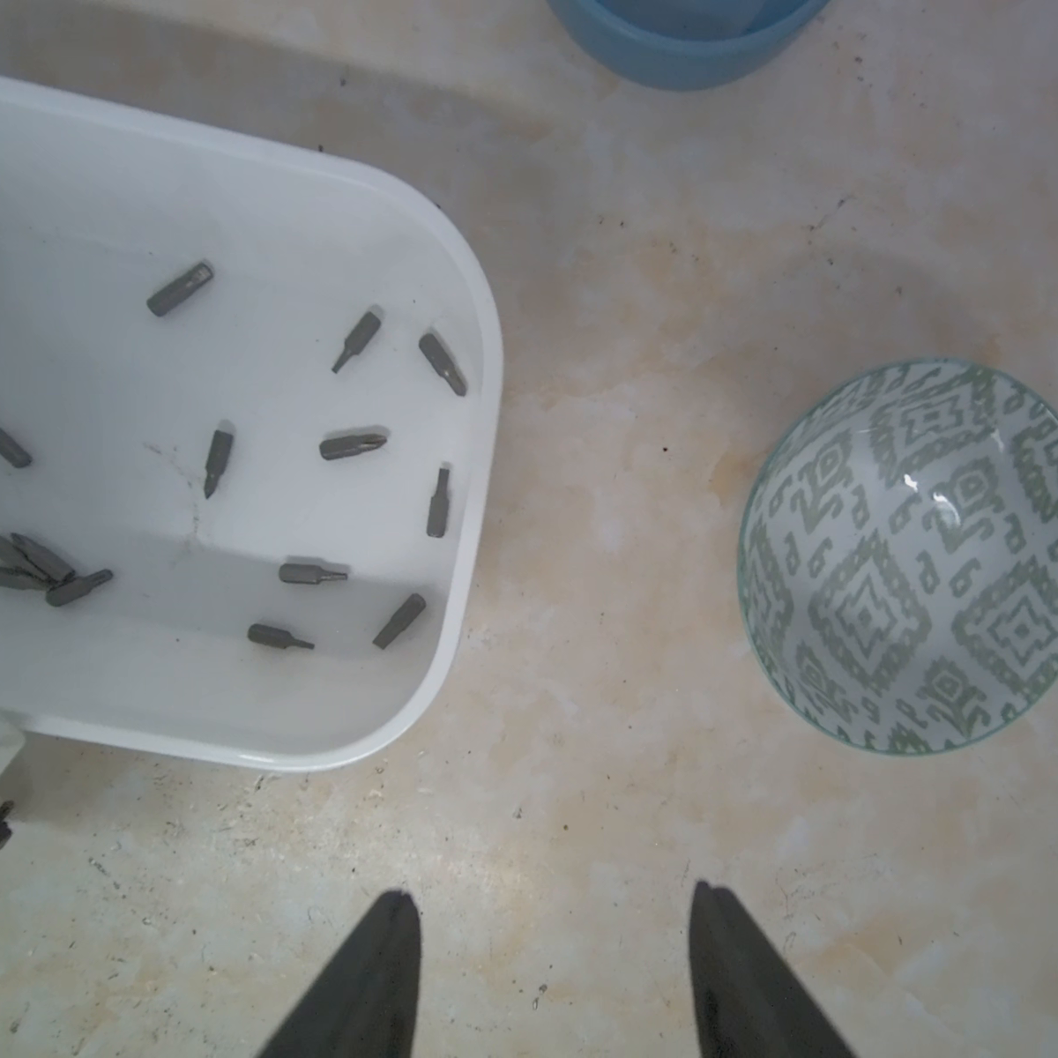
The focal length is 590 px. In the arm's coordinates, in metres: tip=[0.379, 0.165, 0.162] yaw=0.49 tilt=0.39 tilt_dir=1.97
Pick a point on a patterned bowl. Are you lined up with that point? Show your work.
Patterned bowl: pixel (924, 526)
Going straight down, the gripper lands at: (549, 656)
Offset right in the image ≈ 0.147 m
Offset up in the image ≈ 0.051 m
Image right, in the arm's axes = (cos(yaw), sin(yaw)) = (cos(0.49), sin(0.49)) = (0.882, 0.471)
Image up, in the arm's axes = (-sin(yaw), cos(yaw)) = (-0.471, 0.882)
Move = offset right * image right + offset up * image up = 0.147 * (0.882, 0.471) + 0.051 * (-0.471, 0.882) = (0.106, 0.114) m
Goal = tip + move = (0.379, 0.165) + (0.106, 0.114) = (0.485, 0.279) m
Length of the move = sqrt(0.106^2 + 0.114^2) = 0.156 m
Lined up (within 0.02 m)? 0.156 >= 0.02, so no
